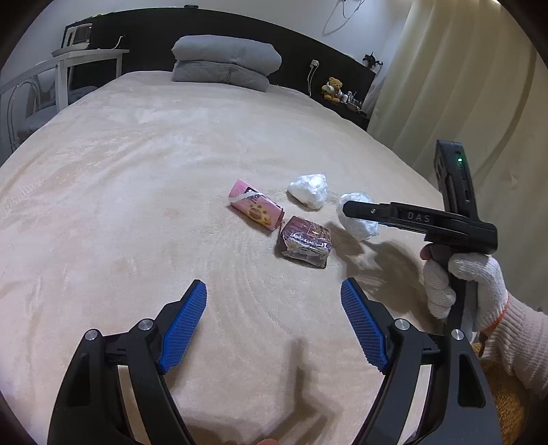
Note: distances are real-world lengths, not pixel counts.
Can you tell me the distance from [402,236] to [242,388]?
13.23 inches

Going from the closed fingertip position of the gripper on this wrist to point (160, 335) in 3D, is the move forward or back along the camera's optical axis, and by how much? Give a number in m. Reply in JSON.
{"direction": "back", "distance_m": 0.061}

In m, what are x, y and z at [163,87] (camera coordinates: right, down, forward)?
(-0.517, -0.650, 0.711)

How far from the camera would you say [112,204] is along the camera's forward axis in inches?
7.02

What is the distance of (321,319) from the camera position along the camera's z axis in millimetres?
172

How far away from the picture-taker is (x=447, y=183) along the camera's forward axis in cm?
17.0

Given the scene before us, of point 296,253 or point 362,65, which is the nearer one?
point 296,253

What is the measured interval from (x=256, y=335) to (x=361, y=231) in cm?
16.8

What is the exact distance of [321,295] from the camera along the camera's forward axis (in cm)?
19.3

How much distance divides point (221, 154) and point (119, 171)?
16.3 centimetres

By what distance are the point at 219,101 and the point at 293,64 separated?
1.355 metres

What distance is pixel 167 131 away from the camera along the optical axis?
1.086ft

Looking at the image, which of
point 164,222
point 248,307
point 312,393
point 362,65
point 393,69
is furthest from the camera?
point 362,65

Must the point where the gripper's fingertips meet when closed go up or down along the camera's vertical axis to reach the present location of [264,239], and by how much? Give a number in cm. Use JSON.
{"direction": "up", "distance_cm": 2.3}

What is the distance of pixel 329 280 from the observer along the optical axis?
0.209 meters

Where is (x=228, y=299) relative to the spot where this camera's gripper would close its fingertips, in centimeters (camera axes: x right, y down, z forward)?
(-3.8, 2.2, 2.9)

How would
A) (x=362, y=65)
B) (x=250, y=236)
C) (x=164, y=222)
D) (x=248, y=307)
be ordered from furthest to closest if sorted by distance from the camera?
(x=362, y=65) > (x=250, y=236) > (x=164, y=222) > (x=248, y=307)

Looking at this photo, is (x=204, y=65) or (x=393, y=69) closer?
(x=204, y=65)

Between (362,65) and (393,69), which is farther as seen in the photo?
(362,65)

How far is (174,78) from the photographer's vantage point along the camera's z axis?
3.003 ft

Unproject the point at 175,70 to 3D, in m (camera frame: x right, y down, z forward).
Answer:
(-0.604, -0.957, 0.904)

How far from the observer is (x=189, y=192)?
232 millimetres

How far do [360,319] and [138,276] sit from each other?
0.523 ft

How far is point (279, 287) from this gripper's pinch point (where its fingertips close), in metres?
0.058

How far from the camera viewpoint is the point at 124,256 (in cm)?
14.6

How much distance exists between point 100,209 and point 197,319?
0.173 metres

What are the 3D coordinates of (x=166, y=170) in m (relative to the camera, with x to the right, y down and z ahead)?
(-0.145, -0.076, 0.247)
